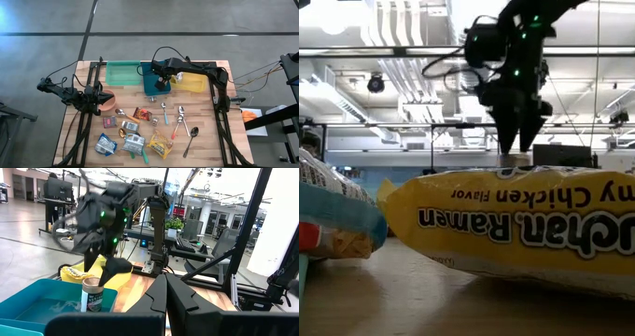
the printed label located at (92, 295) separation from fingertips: 0.357 m
